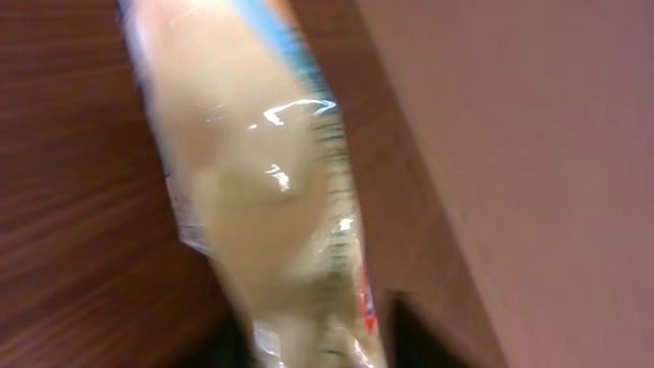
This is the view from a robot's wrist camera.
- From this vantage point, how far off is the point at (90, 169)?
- around 0.119 m
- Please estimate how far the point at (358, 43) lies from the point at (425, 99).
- around 0.086 m
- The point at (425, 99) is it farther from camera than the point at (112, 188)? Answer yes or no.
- yes
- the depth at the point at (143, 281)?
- around 0.124 m
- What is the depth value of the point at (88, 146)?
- around 0.120 m
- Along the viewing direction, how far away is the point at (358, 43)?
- around 0.304 m
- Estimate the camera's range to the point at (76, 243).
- around 0.111 m
